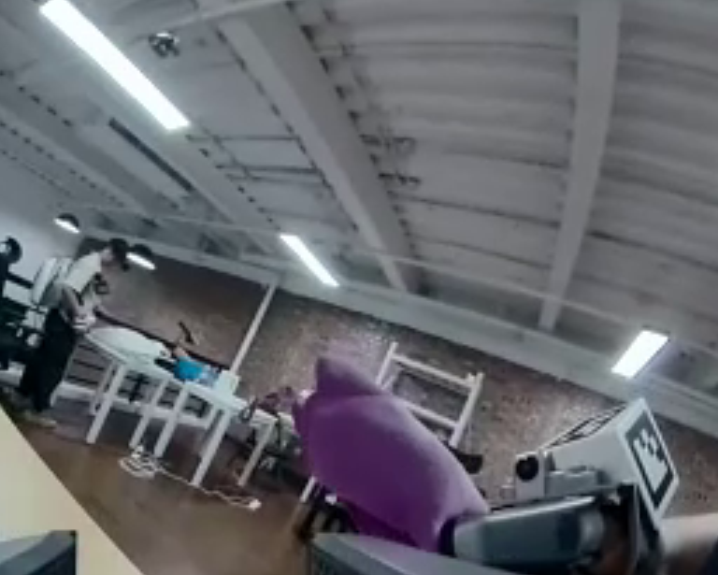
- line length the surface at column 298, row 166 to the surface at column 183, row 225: 2.20 metres
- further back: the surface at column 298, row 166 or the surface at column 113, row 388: The surface at column 298, row 166
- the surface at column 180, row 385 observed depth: 3.38 metres
